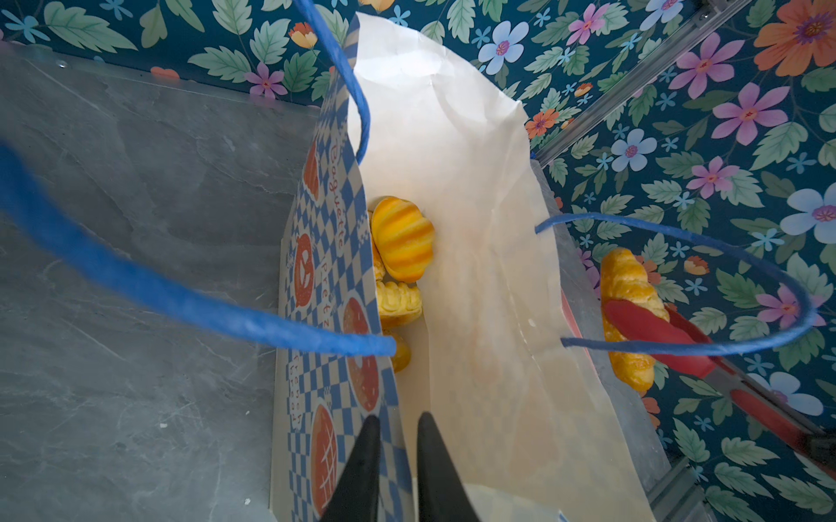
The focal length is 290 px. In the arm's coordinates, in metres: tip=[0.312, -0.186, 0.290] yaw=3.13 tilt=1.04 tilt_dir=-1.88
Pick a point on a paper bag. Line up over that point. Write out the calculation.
Paper bag: at (457, 133)
Where the gripper would land: (400, 430)
Error right in the image ≈ 0.075 m
Error up in the image ≈ 0.219 m
Image right, in the arm's axes = (cos(yaw), sin(yaw)) = (cos(3.13), sin(3.13)) = (-1.000, 0.012)
Image up, in the arm's axes = (-sin(yaw), cos(yaw)) = (-0.012, -1.000)
Move = error right × image right + error up × image up = 0.075 × (-1.000, 0.012) + 0.219 × (-0.012, -1.000) = (-0.078, -0.218) m
Target = tip + move = (0.312, -0.186) + (-0.078, -0.218) = (0.234, -0.404) m
Length of the move = √((-0.078)² + (-0.218)²) = 0.232 m
Lined up already (within 0.02 m)? 0.232 ≥ 0.02, so no
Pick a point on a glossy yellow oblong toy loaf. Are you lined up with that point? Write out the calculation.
Glossy yellow oblong toy loaf: at (402, 229)
Where the gripper would land: (400, 430)
Error right in the image ≈ 0.067 m
Error up in the image ≈ 0.177 m
Image right, in the arm's axes = (cos(yaw), sin(yaw)) = (cos(3.13), sin(3.13)) = (-1.000, 0.012)
Image up, in the arm's axes = (-sin(yaw), cos(yaw)) = (-0.012, -1.000)
Move = error right × image right + error up × image up = 0.067 × (-1.000, 0.012) + 0.177 × (-0.012, -1.000) = (-0.069, -0.176) m
Target = tip + move = (0.312, -0.186) + (-0.069, -0.176) = (0.243, -0.362) m
Length of the move = √((-0.069)² + (-0.176)²) = 0.189 m
Lined up (within 0.02 m)? 0.189 ≥ 0.02, so no
